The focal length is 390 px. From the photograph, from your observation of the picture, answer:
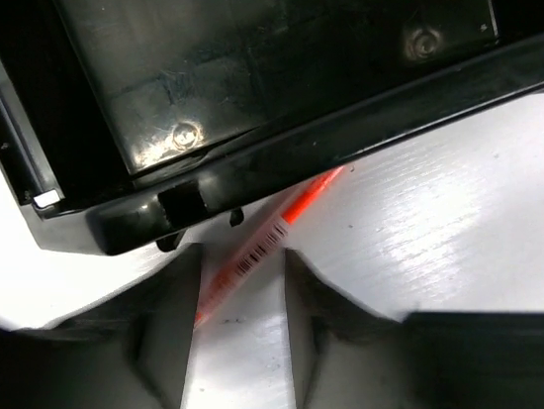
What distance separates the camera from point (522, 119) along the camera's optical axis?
152 millimetres

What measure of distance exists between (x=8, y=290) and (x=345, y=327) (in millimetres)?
139

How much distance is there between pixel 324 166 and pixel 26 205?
0.272 feet

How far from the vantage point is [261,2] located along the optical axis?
0.446ft

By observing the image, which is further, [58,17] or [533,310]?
[533,310]

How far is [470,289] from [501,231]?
0.088 ft

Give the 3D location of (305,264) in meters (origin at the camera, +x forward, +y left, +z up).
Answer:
(0.121, -0.010, -0.019)

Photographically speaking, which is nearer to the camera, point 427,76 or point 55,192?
point 427,76

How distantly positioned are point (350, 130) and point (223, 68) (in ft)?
0.279

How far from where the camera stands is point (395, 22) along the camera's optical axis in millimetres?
141

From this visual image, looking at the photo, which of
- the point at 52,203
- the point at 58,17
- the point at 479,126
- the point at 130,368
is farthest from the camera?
the point at 479,126

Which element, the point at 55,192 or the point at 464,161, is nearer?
the point at 55,192

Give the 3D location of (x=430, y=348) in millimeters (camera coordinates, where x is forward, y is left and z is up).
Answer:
(32, -13, -12)

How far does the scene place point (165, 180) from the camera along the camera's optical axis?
6.8cm

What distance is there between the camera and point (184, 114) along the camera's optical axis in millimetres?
141

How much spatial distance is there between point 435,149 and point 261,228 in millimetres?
73

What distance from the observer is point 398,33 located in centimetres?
14.2

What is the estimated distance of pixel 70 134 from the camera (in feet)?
0.366

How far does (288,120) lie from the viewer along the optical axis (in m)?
0.142

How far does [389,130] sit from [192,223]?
0.038 meters

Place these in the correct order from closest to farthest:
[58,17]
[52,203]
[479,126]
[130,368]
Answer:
[130,368] → [52,203] → [58,17] → [479,126]

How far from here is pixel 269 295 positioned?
0.513ft

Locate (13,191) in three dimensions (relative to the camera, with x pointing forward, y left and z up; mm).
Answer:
(107, 74, 4)
